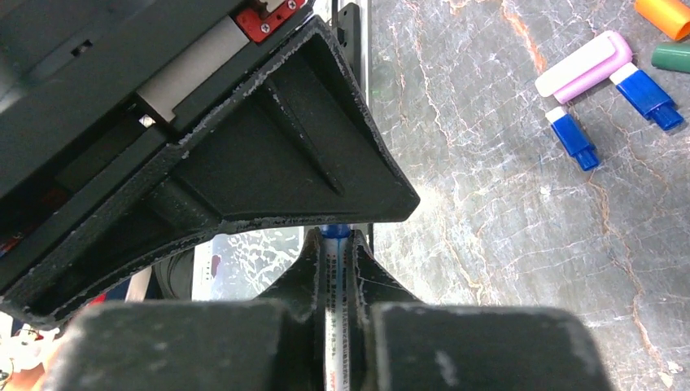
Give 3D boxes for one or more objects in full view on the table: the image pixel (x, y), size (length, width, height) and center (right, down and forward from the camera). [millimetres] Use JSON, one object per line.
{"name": "pink highlighter cap", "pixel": [593, 63], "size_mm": [44, 20, 19], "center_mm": [140, -71, 204]}

